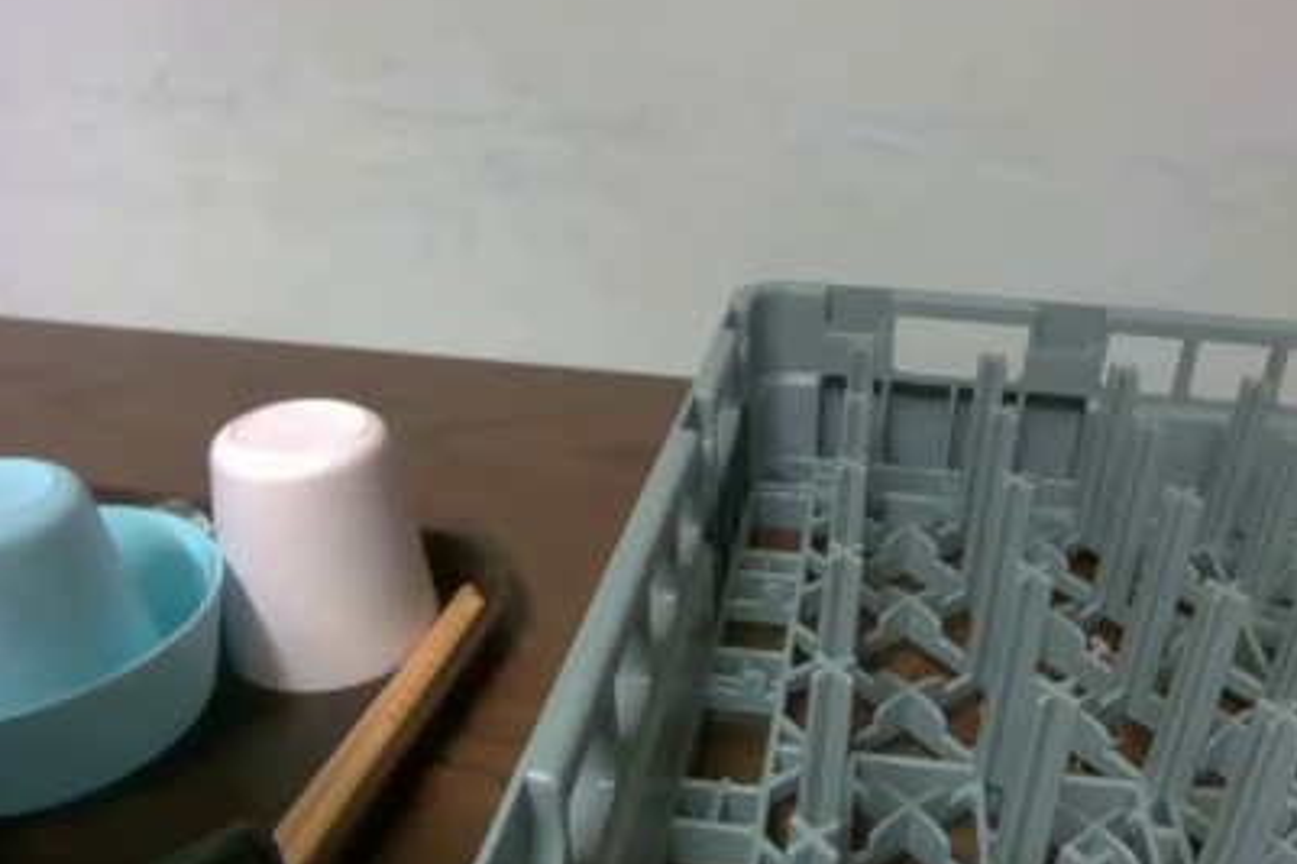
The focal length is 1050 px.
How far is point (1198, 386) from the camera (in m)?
0.508
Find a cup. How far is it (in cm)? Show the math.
Position in the image: (331, 593)
Endpoints: (310, 398), (336, 688)
Size in pixels = √((336 − 310)² + (688 − 398)²) = 291 px
True size ≈ 9.9 cm
Distance from the camera = focal length × true size / size in pixels = 1050 × 9.9 / 291 = 35.7 cm
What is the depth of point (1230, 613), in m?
0.291
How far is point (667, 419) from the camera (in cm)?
57.0
